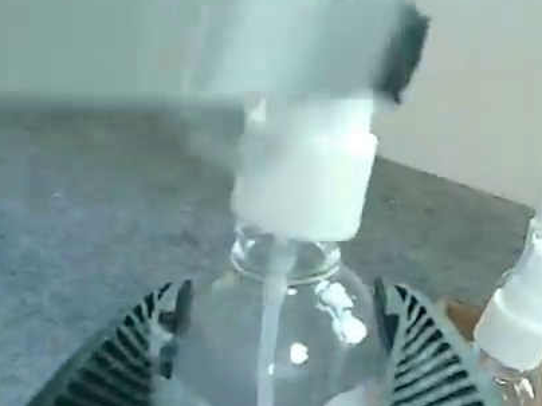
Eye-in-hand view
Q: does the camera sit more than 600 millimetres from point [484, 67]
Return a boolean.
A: False
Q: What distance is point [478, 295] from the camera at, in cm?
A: 38.3 centimetres.
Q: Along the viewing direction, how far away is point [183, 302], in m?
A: 0.113 metres.
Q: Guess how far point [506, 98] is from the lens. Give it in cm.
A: 45.5 centimetres.
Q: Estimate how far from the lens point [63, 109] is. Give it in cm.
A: 60.1 centimetres.
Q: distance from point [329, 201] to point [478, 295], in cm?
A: 31.8 centimetres.
